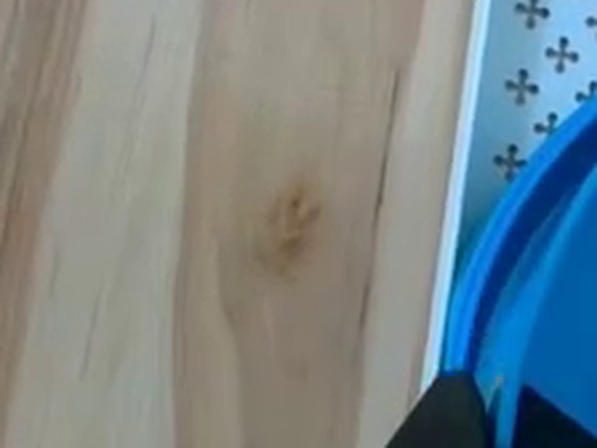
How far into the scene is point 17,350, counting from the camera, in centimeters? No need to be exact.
Somewhere near 18 centimeters.
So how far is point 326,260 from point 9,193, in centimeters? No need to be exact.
My estimate is 6 centimeters.
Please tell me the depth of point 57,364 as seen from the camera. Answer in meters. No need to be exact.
I'd say 0.18 meters.
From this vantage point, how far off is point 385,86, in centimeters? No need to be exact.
Point 385,86 sits about 18 centimeters away.
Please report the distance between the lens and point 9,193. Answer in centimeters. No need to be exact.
About 18 centimeters.
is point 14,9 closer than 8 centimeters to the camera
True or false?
false
